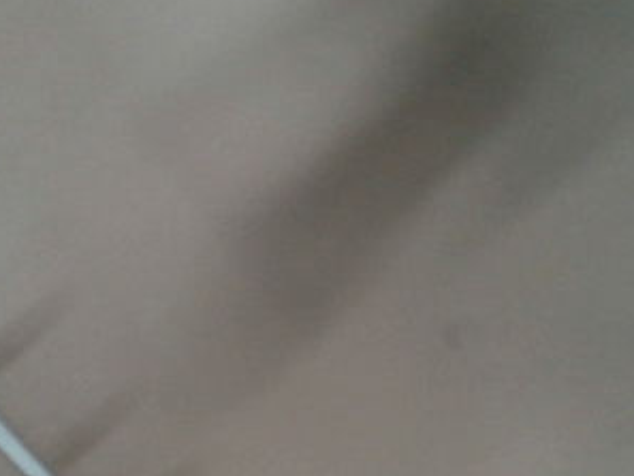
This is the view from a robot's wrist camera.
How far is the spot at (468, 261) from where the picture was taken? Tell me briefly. The camera sees the spot at (468, 261) at a depth of 64.2 cm.
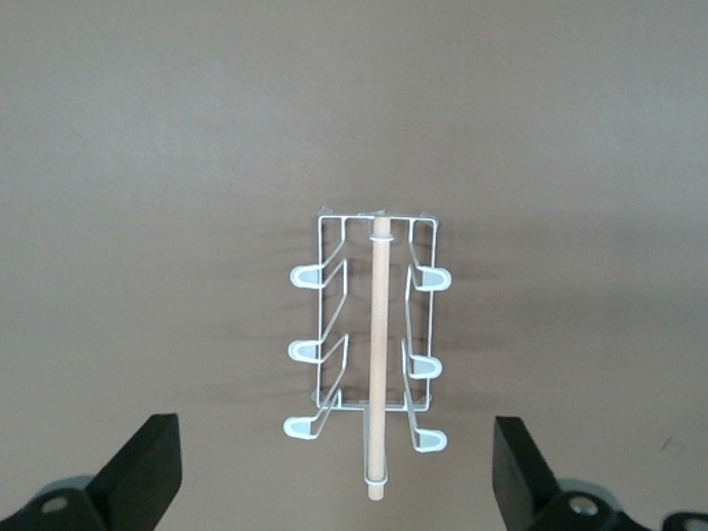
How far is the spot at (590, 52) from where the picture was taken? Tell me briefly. The camera sees the spot at (590, 52) at a depth of 57.2 cm.
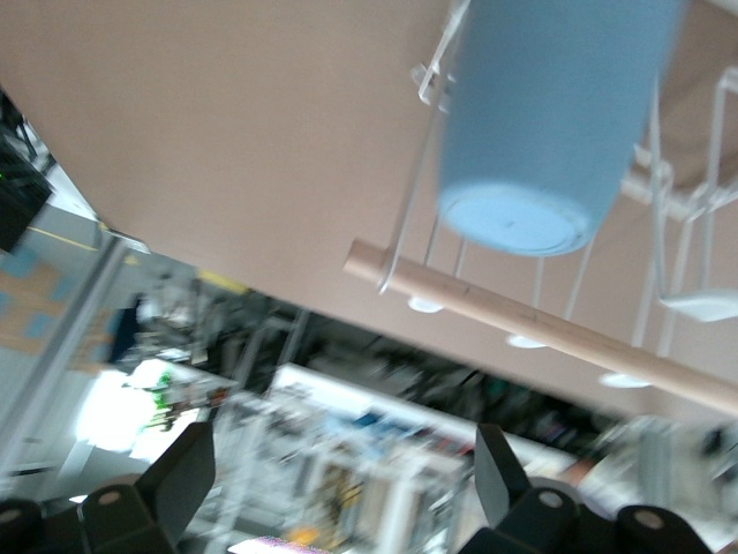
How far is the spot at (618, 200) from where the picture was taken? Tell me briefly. The camera sees the spot at (618, 200) at a depth of 36.1 cm.
